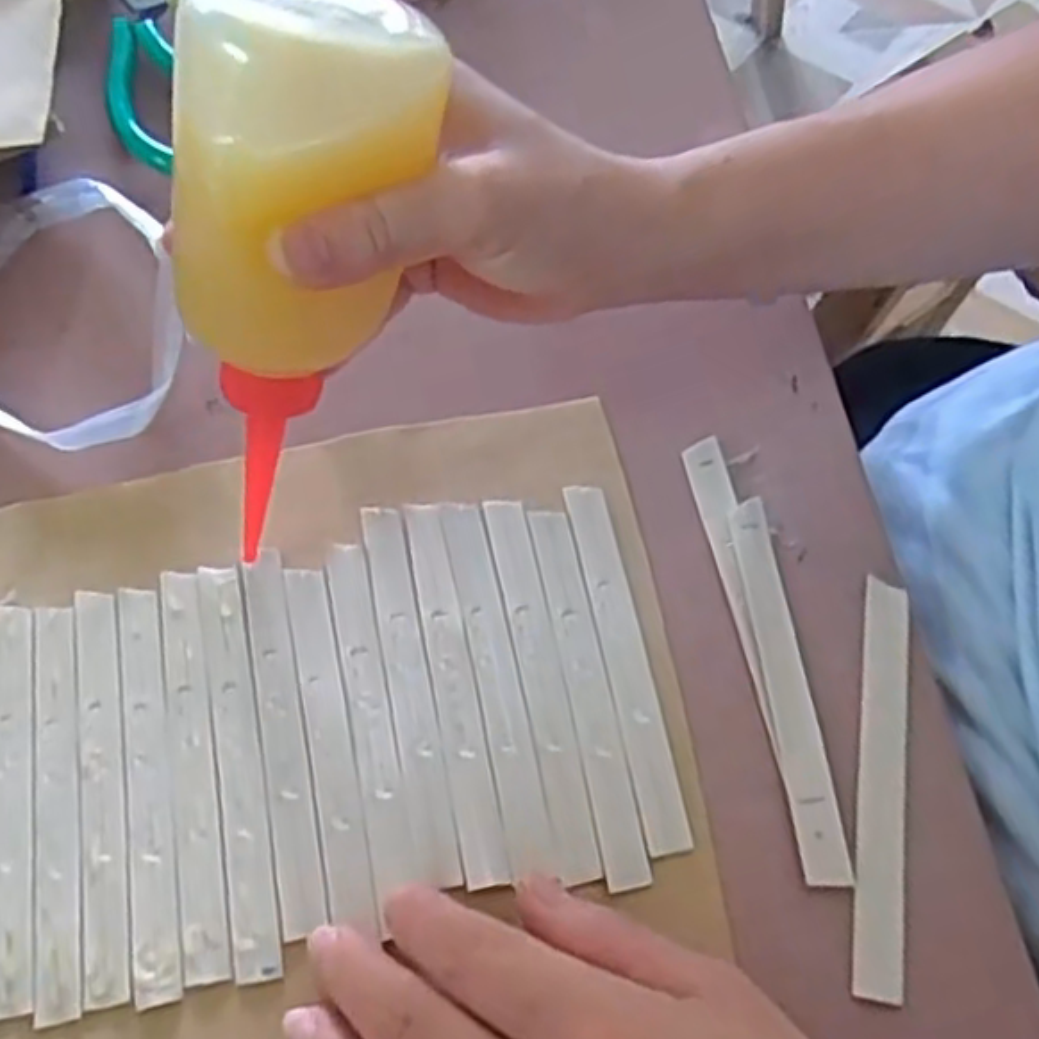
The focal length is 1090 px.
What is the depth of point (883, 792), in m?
0.31
